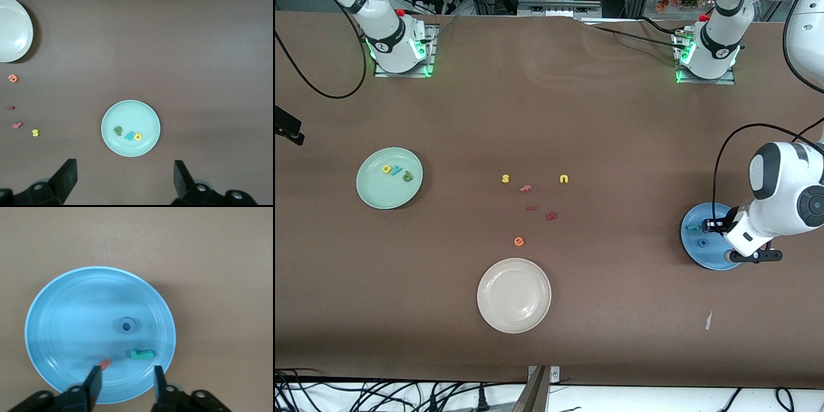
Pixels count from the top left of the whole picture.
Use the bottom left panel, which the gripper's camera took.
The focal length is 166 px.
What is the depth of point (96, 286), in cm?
21.8
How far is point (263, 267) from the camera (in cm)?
23.4
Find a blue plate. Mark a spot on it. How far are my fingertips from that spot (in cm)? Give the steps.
Where the fingertips would meet: at (127, 373), depth ≈ 16.4 cm
Blue plate: at (64, 317), depth ≈ 22.6 cm
Forward = object depth - fingertip depth = 22.6 - 16.4 = 6.2 cm
Right of the fingertips ≈ -9.1 cm
Down from the fingertips ≈ -5.3 cm
Total distance = √(forward² + right² + down²) = √(6.2² + (-9.1)² + (-5.3)²) = 12.2 cm
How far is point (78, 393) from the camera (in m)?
0.11
